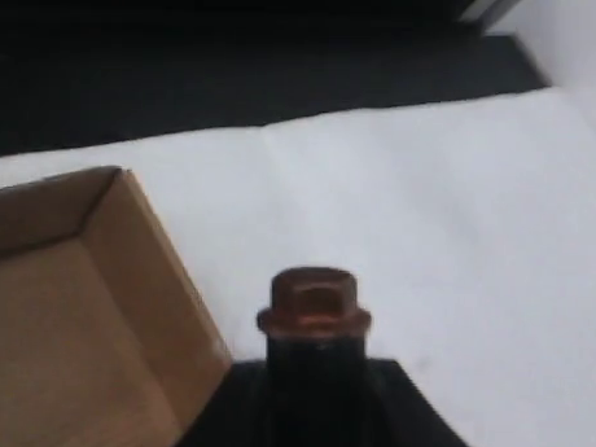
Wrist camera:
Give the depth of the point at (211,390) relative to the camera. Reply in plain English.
Looks like 24.0 centimetres.

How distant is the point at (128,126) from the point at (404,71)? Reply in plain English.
~25.8 centimetres

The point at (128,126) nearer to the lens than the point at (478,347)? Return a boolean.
True

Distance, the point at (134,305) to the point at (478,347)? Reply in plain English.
Roughly 22.9 centimetres in a straight line.

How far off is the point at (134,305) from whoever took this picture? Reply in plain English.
25.9 centimetres or so.

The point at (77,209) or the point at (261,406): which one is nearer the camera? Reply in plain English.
Closer: the point at (261,406)

